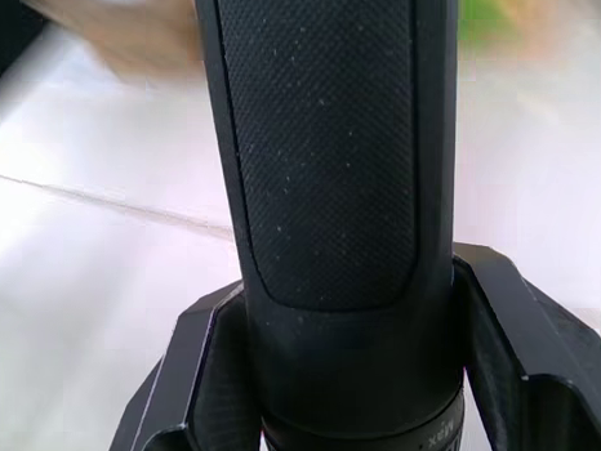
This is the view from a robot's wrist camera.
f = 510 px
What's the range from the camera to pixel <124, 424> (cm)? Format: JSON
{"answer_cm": 6.2}
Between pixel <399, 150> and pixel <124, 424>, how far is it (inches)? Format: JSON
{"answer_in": 1.9}
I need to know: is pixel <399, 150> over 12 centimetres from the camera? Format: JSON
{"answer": false}
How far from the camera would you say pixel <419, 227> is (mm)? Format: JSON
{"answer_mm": 64}
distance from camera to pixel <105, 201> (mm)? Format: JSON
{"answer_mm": 406}
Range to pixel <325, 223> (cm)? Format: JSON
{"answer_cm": 6.4}
